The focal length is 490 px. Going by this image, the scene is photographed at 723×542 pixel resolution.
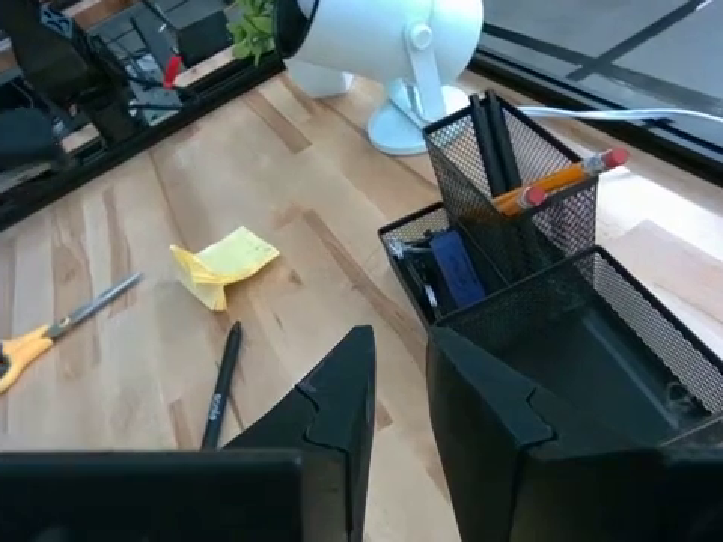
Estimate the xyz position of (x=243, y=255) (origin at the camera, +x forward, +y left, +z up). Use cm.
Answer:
(42.8, 10.3, 1.4)

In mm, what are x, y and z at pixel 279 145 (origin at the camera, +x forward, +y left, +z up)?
(543, 91, 140)

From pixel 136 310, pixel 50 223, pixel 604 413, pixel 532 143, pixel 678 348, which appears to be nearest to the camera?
pixel 678 348

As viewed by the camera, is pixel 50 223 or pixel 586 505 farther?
pixel 50 223

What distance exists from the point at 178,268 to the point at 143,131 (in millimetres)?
313

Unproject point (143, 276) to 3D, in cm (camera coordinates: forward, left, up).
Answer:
(46.6, 20.7, -0.5)

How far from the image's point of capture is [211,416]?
12.89 inches

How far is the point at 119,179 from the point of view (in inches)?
23.98

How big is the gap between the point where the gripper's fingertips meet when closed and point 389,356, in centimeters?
21.9

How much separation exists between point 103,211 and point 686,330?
578 millimetres

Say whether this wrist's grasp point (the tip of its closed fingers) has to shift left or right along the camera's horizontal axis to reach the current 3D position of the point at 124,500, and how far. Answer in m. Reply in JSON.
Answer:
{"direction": "left", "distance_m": 0.027}

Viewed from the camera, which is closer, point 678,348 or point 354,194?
point 678,348

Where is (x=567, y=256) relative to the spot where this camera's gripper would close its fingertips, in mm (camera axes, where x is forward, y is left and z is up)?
(161, -103, 25)

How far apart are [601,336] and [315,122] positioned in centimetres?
38.9

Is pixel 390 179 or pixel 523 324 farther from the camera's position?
pixel 390 179

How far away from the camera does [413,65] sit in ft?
1.266

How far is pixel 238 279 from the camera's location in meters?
0.395

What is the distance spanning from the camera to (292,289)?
1.285ft

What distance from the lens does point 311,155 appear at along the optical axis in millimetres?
510

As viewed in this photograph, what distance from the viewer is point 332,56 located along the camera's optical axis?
378 millimetres

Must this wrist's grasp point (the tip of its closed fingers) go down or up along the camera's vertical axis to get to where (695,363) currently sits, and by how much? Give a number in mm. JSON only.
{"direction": "down", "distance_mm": 27}

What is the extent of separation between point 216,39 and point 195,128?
1502 millimetres

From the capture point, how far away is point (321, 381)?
0.254 feet

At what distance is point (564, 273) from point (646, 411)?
0.082 metres

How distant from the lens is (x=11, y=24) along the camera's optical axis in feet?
1.628

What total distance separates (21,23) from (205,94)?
0.211 m

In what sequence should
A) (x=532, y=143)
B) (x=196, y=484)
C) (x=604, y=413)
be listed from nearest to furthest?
(x=196, y=484) → (x=604, y=413) → (x=532, y=143)
